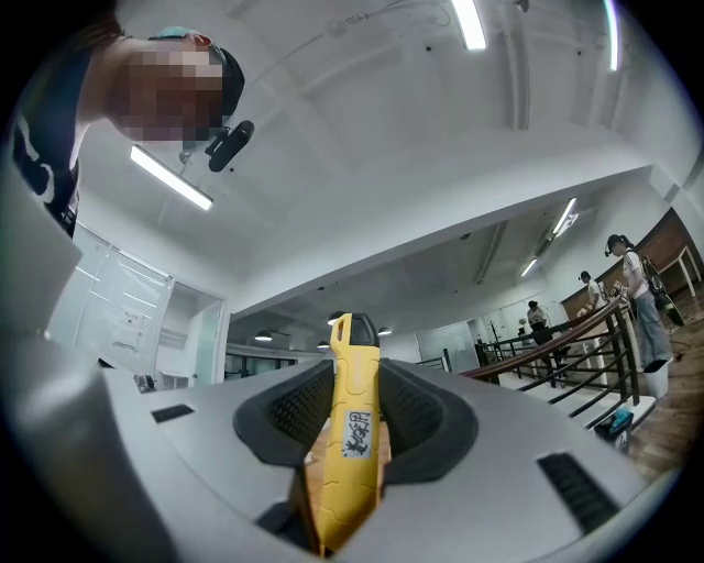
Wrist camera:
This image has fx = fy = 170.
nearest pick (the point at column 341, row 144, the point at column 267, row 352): the point at column 341, row 144
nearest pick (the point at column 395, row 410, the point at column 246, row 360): the point at column 395, row 410
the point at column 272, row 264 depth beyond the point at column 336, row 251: 0.57 meters
